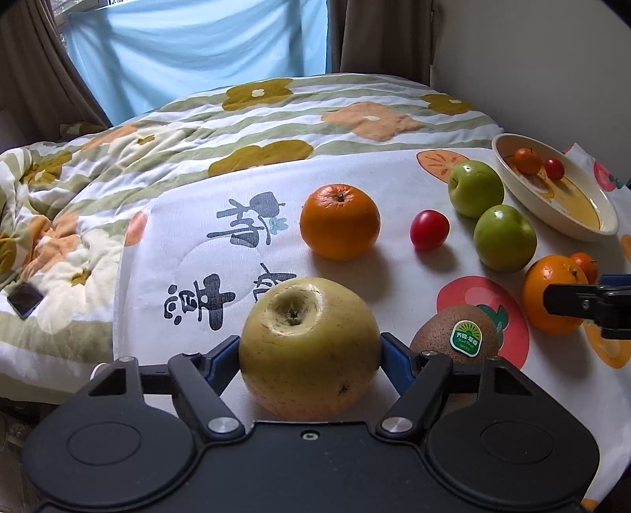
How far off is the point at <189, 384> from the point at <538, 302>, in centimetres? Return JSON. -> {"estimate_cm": 20.7}
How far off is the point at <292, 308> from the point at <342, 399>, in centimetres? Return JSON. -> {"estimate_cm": 4.5}
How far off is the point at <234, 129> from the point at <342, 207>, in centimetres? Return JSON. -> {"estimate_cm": 74.9}
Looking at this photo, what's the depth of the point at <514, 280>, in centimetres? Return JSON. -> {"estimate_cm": 20.0}
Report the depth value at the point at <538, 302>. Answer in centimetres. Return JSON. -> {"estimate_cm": 15.6}
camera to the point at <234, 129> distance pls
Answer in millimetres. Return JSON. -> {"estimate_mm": 786}
